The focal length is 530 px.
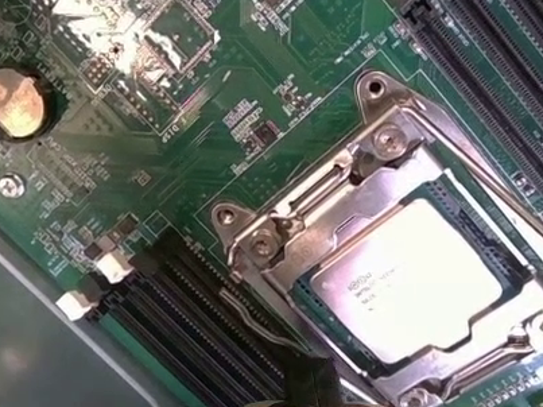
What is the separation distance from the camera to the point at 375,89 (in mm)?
140

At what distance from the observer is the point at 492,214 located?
5.63 inches

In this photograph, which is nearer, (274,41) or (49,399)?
(274,41)

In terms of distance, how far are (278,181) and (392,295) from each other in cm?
4.6

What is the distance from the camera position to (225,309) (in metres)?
0.17

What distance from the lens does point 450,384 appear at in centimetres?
16.1

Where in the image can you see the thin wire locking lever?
(248, 321)

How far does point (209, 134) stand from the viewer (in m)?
0.15

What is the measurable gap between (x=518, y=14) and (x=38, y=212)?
0.481ft

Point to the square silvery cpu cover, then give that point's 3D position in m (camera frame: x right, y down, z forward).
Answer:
[368, 193], at (0.026, -0.003, 0.142)

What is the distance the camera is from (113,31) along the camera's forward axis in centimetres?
14.5

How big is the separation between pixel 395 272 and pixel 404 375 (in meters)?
0.04

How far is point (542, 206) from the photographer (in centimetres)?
14.1

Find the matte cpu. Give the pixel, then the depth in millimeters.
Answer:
(408, 286), 148 millimeters

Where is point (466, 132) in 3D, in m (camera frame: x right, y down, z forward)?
(0.051, -0.018, 0.138)

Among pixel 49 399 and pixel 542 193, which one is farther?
pixel 49 399

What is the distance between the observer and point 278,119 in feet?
0.48

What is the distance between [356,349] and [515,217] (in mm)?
61

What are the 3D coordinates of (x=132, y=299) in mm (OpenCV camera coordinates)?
(-44, 31, 167)
